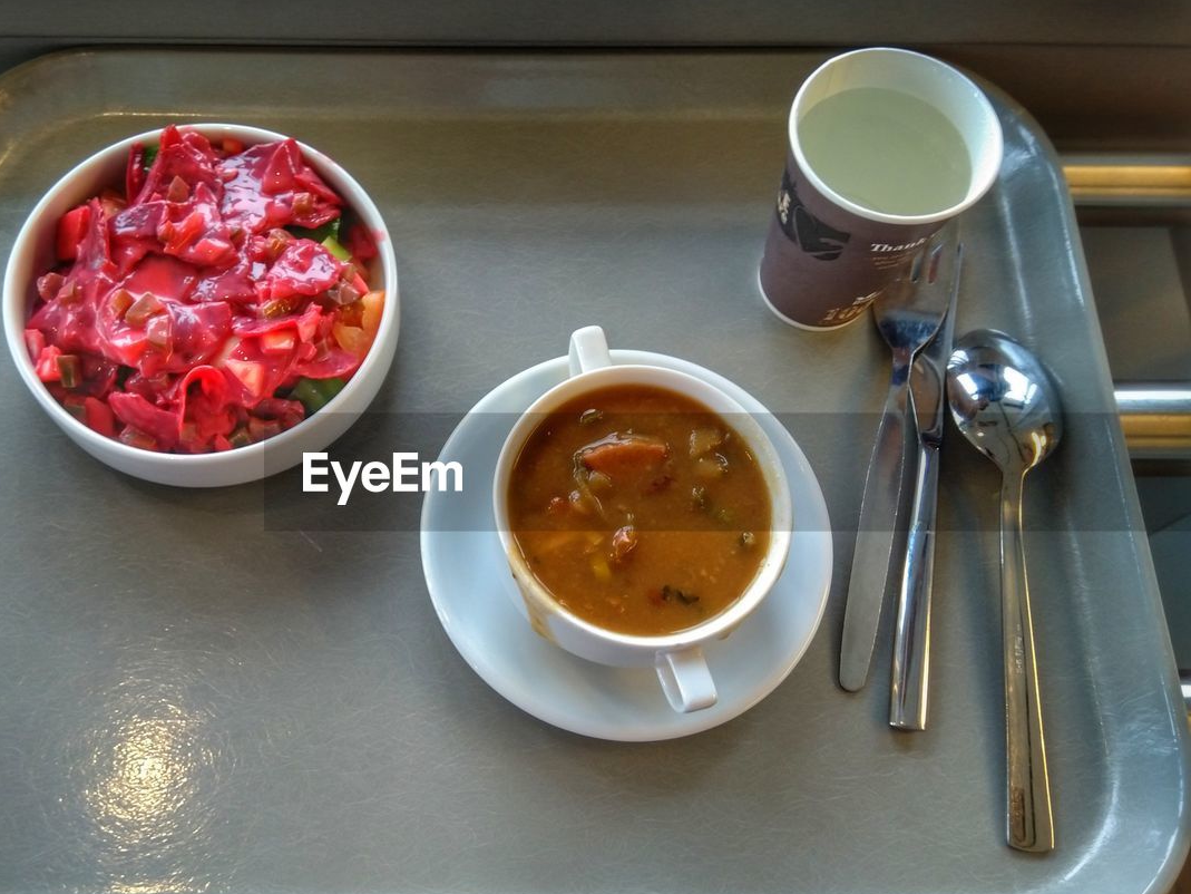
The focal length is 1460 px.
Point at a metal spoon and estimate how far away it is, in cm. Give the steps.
Pixel: (1016, 446)
Edge pixels: (995, 330), (1033, 848)
Size in the image = √((1033 - 995)² + (848 - 330)²) = 519 px
Actual size ≈ 20.8 cm
Distance from the camera = focal length × actual size / size in the image = 1460 × 20.8 / 519 = 58.5 cm
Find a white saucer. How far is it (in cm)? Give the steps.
Pixel: (575, 677)
Edge pixels: (421, 537), (809, 640)
Size in the image = √((809 - 421)² + (640 - 537)²) = 401 px
Actual size ≈ 15.0 cm
Distance from the camera = focal length × actual size / size in the image = 1460 × 15.0 / 401 = 54.6 cm
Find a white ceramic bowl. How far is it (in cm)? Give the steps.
Pixel: (234, 459)
Edge pixels: (15, 245), (371, 399)
Size in the image = √((371 - 15)² + (399 - 245)²) = 388 px
Actual size ≈ 15.1 cm
Distance from the camera = focal length × actual size / size in the image = 1460 × 15.1 / 388 = 56.8 cm
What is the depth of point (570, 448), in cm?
52.4
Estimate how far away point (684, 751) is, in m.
0.549
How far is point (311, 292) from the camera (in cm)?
56.6
